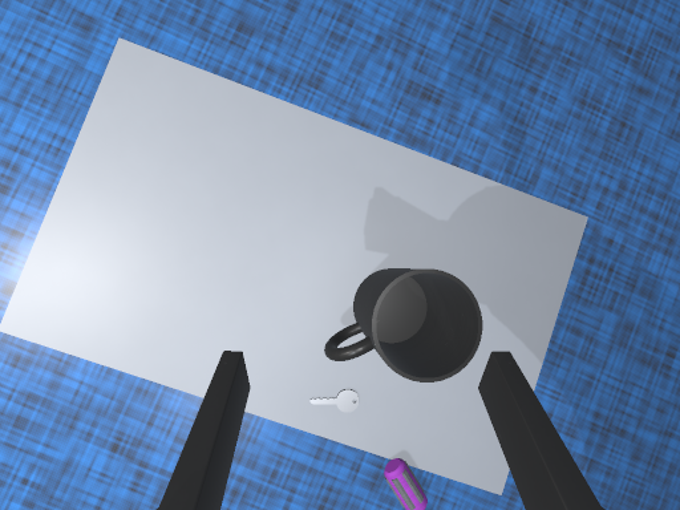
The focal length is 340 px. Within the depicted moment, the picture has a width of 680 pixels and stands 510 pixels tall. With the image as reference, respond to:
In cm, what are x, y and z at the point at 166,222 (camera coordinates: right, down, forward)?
(-17.0, -3.2, 33.5)

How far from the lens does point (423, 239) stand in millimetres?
353

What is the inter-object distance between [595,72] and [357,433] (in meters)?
0.46

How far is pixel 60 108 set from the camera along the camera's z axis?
1.091ft

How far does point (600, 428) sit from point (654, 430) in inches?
2.37

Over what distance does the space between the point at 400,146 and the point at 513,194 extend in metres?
0.13

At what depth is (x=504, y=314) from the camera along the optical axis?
0.36 m

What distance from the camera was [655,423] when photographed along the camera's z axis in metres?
0.36

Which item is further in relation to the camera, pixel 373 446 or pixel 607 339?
pixel 607 339

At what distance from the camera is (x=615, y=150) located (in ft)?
1.23

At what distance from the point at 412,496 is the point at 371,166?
320 mm

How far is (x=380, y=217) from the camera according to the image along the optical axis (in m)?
0.35

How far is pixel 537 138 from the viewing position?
367mm

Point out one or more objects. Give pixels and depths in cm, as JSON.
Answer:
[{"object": "mug", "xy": [413, 323], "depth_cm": 34.5}, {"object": "key", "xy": [340, 400], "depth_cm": 33.8}]

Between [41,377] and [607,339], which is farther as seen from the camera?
[607,339]

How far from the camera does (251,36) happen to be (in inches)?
13.74

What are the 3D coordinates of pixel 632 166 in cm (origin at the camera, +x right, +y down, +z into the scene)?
(32.1, -9.7, 37.4)
